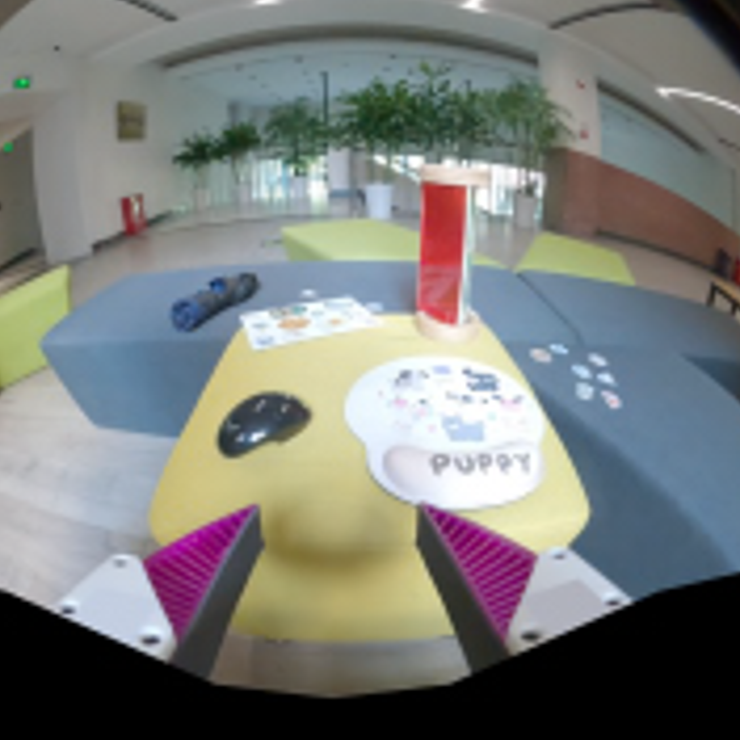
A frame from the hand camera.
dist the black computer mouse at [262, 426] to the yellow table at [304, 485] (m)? It's about 0.075 m.
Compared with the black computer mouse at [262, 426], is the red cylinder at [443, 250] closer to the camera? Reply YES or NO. NO
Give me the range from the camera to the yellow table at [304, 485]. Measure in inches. I'd say 12.1 in.
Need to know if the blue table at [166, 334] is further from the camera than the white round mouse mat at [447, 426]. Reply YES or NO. YES
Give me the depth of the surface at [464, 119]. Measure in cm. Estimated at 331.9 cm.
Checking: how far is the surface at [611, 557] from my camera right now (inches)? Roughly 17.2 in.
